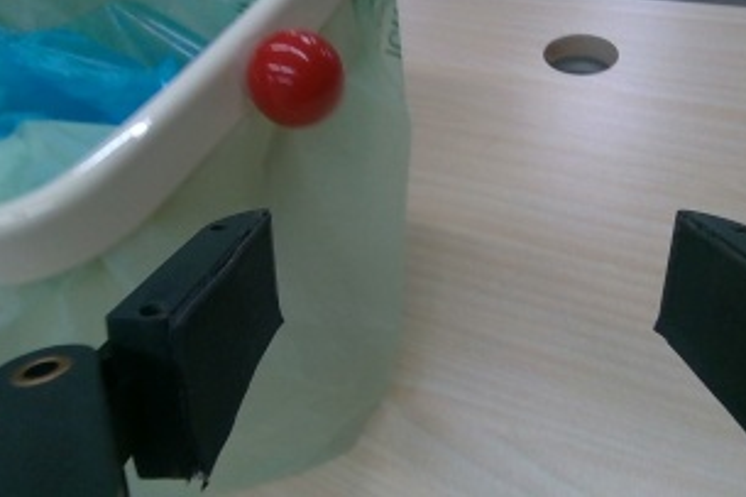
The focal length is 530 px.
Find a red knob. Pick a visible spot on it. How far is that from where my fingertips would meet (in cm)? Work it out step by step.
Where the fingertips would meet: at (462, 234), depth ≈ 11.2 cm
Red knob: at (294, 79), depth ≈ 13.1 cm
Ahead = object depth − fingertip depth = 13.1 − 11.2 = 1.9 cm
Right of the fingertips ≈ -4.0 cm
Down from the fingertips ≈ -3.7 cm
Total distance = √(ahead² + right² + down²) = √(1.9² + (-4.0)² + (-3.7)²) = 5.8 cm
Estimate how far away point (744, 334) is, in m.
0.077
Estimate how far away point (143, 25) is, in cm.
23.9
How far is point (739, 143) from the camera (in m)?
0.293
